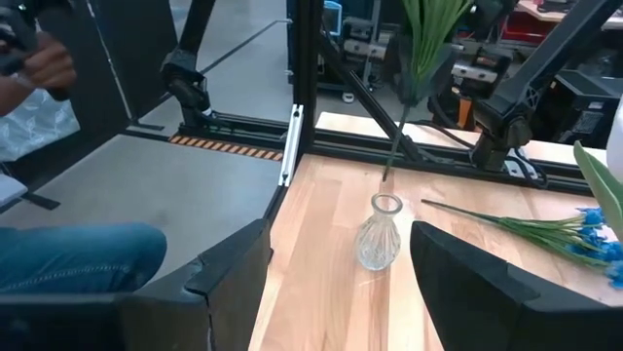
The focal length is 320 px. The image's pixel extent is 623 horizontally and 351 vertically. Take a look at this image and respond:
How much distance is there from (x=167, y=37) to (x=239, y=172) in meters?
1.519

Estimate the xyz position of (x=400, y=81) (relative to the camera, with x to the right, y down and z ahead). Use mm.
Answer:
(88, -97, 317)

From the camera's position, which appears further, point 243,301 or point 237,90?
point 237,90

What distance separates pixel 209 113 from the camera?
0.676 m

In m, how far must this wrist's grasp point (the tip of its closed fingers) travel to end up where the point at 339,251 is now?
0.361

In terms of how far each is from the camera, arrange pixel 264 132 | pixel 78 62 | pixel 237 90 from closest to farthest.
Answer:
pixel 264 132 < pixel 78 62 < pixel 237 90

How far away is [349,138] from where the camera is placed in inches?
26.03

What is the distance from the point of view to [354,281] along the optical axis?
1.377ft

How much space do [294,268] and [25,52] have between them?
1.494ft

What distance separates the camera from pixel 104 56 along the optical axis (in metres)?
2.021

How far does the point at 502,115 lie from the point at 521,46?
371.2 cm

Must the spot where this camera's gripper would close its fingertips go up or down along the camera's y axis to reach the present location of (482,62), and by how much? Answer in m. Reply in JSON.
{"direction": "up", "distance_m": 0.146}

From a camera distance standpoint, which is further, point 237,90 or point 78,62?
point 237,90

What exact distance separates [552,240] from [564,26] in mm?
324

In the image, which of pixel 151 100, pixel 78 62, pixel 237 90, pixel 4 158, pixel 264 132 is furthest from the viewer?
pixel 237 90

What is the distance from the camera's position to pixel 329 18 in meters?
2.300

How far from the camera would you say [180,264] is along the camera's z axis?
1.392m

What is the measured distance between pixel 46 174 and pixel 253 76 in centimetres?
184.5

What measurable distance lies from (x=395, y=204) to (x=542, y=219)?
0.316 metres

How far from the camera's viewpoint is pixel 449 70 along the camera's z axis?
13.22 inches

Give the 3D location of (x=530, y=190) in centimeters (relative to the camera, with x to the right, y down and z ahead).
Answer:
(40.0, 2.5, 57.5)

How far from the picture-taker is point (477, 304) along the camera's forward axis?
0.070m

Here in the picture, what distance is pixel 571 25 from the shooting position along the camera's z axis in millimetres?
466

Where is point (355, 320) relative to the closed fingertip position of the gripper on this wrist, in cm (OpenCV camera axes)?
(4.1, 15.3, 26.8)

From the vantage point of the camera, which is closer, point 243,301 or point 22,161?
point 243,301

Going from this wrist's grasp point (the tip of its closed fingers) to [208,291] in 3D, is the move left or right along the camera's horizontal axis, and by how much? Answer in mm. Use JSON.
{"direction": "left", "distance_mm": 30}

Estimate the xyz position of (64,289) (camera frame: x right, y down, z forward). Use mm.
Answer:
(-404, 181, 506)
